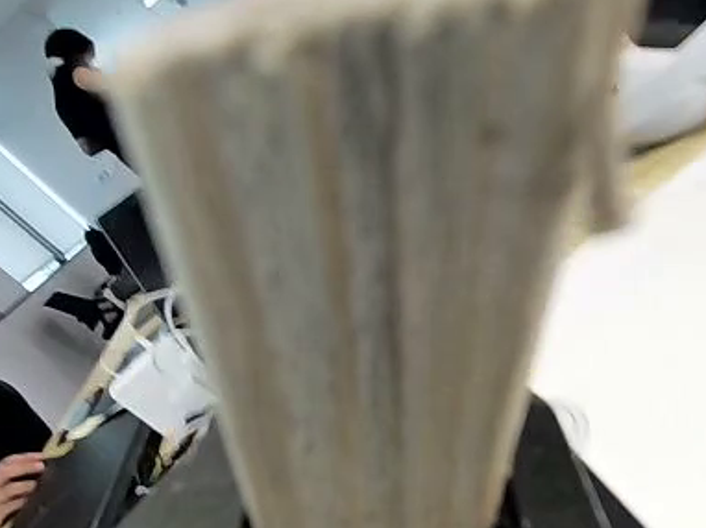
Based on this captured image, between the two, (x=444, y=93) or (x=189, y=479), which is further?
(x=189, y=479)

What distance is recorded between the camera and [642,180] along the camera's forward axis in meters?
0.410

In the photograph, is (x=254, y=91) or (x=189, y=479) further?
(x=189, y=479)

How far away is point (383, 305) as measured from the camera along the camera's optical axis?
0.160 ft

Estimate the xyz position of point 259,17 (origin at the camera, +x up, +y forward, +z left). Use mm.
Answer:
(17, 42, 6)

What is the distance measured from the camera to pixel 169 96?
4.3 centimetres

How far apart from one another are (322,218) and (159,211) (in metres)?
0.013

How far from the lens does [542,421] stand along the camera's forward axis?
68 millimetres

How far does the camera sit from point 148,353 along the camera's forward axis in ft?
1.801

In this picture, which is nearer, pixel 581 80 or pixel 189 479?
pixel 581 80

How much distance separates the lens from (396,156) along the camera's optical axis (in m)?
0.044

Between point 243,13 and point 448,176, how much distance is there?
18 millimetres

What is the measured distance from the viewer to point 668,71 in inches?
15.53

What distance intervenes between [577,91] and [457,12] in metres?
0.010

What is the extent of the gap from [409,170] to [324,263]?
0.033ft

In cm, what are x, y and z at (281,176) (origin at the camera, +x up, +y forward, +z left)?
(0.7, 4.5, 0.5)

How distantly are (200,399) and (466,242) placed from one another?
0.512m

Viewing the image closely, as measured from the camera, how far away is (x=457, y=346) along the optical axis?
1.98 inches

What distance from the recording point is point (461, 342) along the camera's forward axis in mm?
50

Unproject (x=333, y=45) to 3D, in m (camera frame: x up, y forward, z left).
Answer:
(0.015, 0.041, 0.001)
